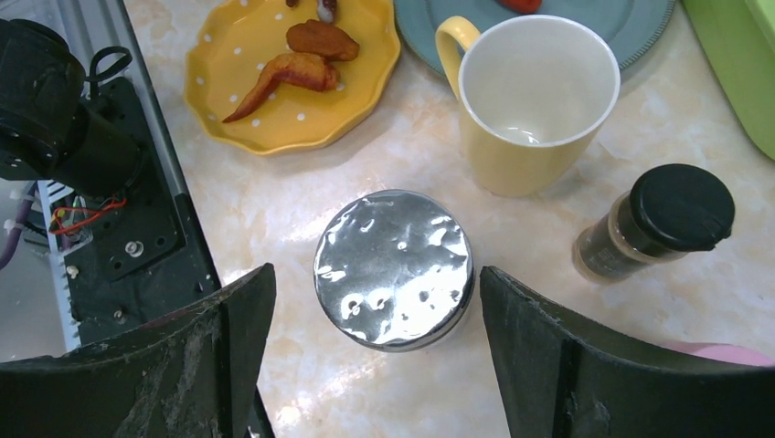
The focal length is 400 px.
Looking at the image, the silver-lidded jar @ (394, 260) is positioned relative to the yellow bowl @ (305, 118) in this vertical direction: down.
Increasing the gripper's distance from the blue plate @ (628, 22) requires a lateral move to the left.
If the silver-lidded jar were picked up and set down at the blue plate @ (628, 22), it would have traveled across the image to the right.
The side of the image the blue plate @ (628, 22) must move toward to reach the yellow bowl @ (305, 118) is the left.
